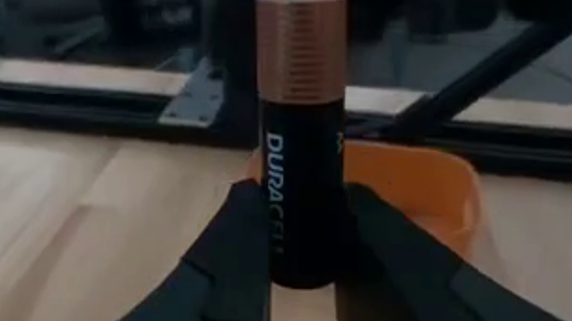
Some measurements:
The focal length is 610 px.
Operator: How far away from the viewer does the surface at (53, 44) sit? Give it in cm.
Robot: 326.5 cm
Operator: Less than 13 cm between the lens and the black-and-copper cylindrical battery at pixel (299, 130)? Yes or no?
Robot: yes
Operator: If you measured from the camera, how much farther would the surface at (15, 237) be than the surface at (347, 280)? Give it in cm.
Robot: 35.0 cm
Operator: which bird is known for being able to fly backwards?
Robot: Hummingbirds are known for being able to fly backwards.
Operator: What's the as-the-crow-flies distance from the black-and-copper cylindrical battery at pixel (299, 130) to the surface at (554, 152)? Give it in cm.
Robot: 53.8 cm
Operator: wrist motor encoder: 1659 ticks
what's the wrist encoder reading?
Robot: The wrist motor encoder reads 1659 ticks.
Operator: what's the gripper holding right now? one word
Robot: Battery
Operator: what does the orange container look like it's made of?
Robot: It looks like it's made of plastic.
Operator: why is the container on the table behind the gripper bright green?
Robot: It isn't green, the container is orange.
